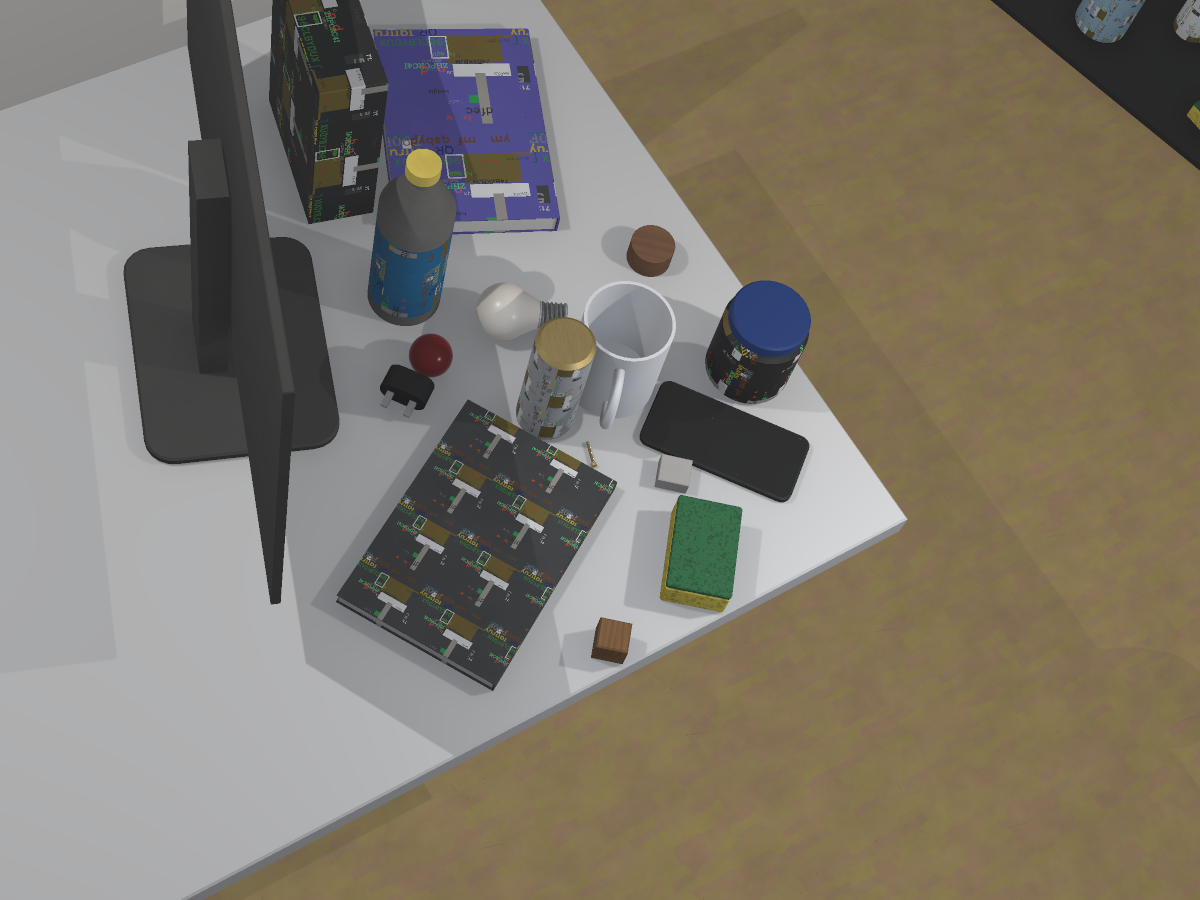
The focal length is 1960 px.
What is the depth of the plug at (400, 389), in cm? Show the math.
Real size ≈ 4.4 cm
Endpoints: (382, 381), (427, 401)
Size in the image = √((427 - 382)² + (401 - 381)²) = 49 px
Distance = focal length × real size / size in the image = 1960 × 4.4 / 49 = 176.0 cm
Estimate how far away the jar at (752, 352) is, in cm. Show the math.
Real size ≈ 11.6 cm
Endpoints: (730, 397), (785, 286)
Size in the image = √((785 - 730)² + (397 - 286)²) = 124 px
Distance = focal length × real size / size in the image = 1960 × 11.6 / 124 = 183.4 cm
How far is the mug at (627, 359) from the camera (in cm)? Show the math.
Real size ≈ 12.5 cm
Endpoints: (626, 416), (629, 281)
Size in the image = √((629 - 626)² + (416 - 281)²) = 135 px
Distance = focal length × real size / size in the image = 1960 × 12.5 / 135 = 181.5 cm
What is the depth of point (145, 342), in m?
1.739
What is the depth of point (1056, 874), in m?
2.589
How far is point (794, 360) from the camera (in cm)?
177.1
